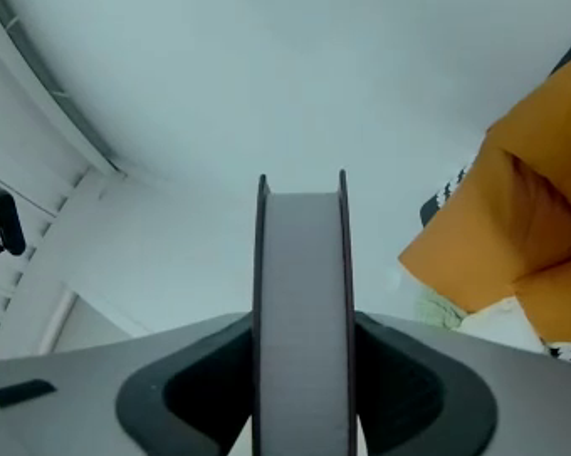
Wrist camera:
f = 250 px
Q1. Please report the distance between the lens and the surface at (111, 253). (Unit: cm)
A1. 188.3 cm.

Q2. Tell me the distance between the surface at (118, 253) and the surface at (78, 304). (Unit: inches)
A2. I'd say 28.8 in.

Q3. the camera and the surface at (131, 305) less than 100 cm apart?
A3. Nope.

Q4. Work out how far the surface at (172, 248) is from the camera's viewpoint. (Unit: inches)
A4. Approximately 74.2 in.

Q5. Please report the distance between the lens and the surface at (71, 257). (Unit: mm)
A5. The camera is 1858 mm from the surface at (71, 257).

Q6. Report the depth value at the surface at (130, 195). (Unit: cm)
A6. Close to 201.8 cm.

